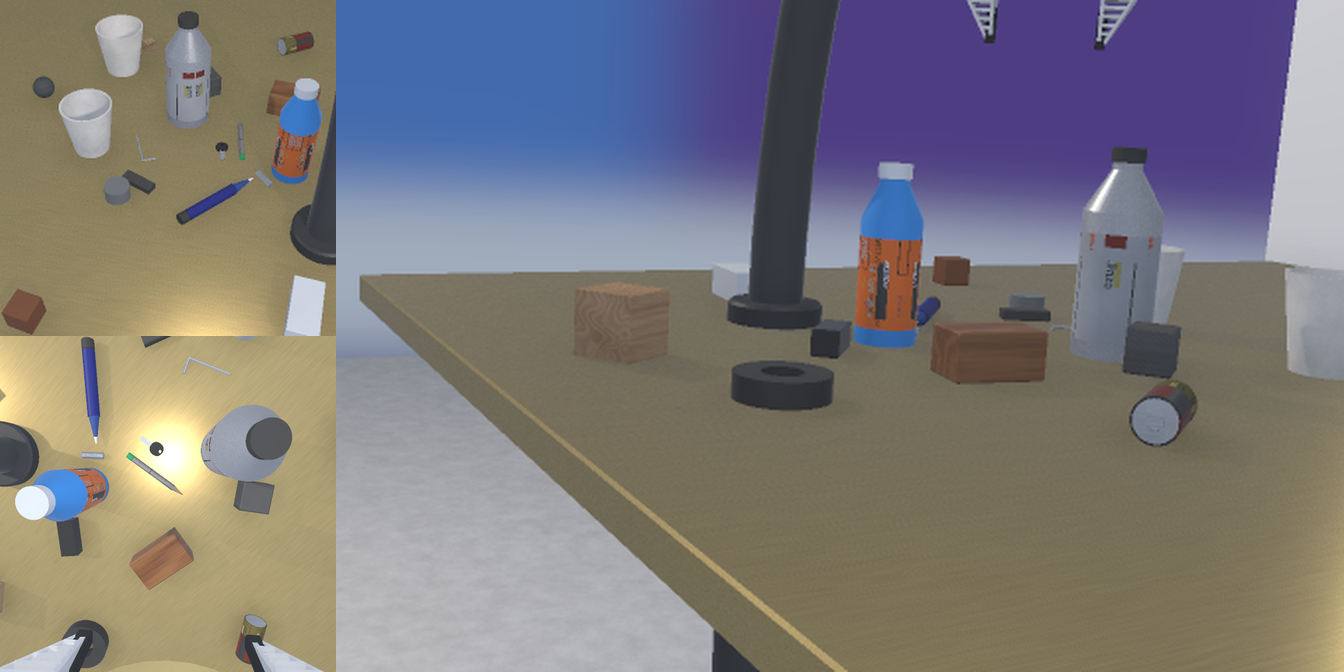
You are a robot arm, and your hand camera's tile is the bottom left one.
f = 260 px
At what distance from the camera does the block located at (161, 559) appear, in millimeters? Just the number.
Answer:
359
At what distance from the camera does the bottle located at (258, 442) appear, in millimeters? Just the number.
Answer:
192
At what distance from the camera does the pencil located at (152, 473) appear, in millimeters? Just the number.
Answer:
373
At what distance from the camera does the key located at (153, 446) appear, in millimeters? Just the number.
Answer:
372
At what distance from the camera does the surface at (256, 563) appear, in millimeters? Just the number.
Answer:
397
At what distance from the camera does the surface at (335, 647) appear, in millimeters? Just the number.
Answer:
413
